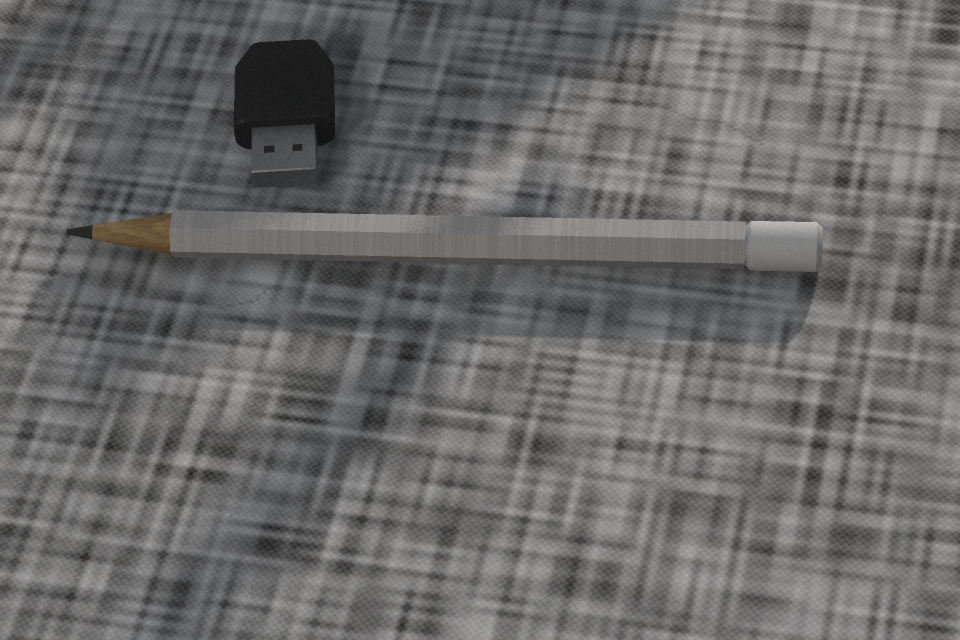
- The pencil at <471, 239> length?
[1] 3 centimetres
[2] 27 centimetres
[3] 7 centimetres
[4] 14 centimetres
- [4]
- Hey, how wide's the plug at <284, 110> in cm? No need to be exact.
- 2 centimetres.
